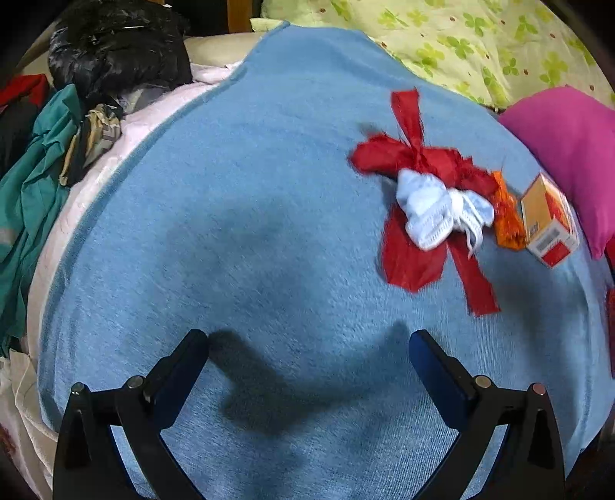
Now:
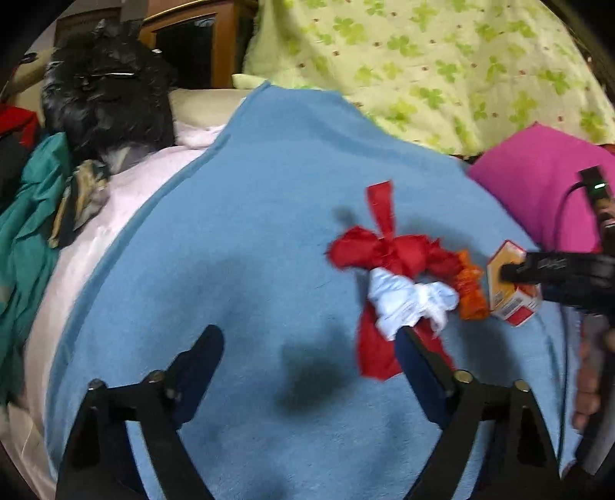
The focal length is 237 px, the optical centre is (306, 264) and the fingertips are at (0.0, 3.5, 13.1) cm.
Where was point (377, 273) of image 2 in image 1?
[405, 172]
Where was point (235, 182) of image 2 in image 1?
[251, 103]
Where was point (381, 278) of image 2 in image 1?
[410, 177]
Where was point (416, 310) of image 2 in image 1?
[449, 217]
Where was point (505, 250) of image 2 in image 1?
[539, 182]
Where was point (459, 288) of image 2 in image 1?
[495, 207]
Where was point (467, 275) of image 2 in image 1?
[502, 197]
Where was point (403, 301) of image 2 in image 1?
[435, 200]
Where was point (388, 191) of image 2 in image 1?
[415, 99]
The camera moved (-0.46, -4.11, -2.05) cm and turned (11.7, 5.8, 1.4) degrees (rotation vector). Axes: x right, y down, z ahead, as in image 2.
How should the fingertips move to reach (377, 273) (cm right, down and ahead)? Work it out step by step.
In image 1: (405, 172)
Lens distortion: too large to triangulate
Depth ≈ 18.7 cm
Right of the camera ≈ 5.8 cm
Down from the camera ≈ 0.8 cm
From the fingertips = (right, down, depth) − fingertips = (5.8, 0.8, 18.7) − (0.0, 3.5, 13.1) = (5.8, -2.7, 5.6) cm
Between the fingers? no
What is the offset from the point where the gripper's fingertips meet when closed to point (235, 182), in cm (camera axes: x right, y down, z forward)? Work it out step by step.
In image 1: (251, 103)
Lens distortion: too large to triangulate
Depth ≈ 29.3 cm
Right of the camera ≈ -9.5 cm
Down from the camera ≈ -10.9 cm
From the fingertips = (right, down, depth) − fingertips = (-9.5, -10.9, 29.3) − (0.0, 3.5, 13.1) = (-9.5, -14.4, 16.2) cm
Between the fingers? no
